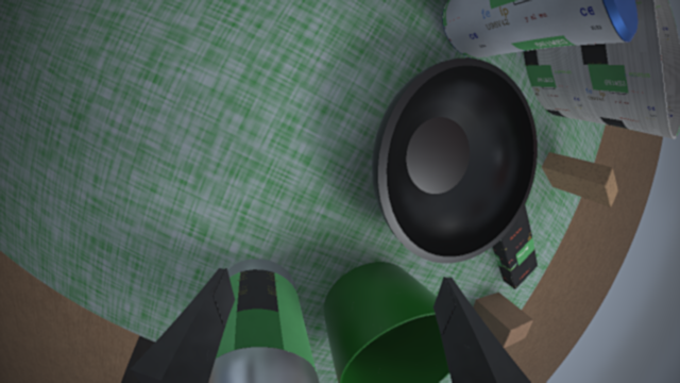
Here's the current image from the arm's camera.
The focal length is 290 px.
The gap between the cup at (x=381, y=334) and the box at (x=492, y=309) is 80 millimetres.
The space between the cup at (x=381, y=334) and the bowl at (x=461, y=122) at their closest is 20 millimetres.
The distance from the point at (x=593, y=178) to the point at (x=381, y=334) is 240 millimetres.
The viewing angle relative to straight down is 21°.
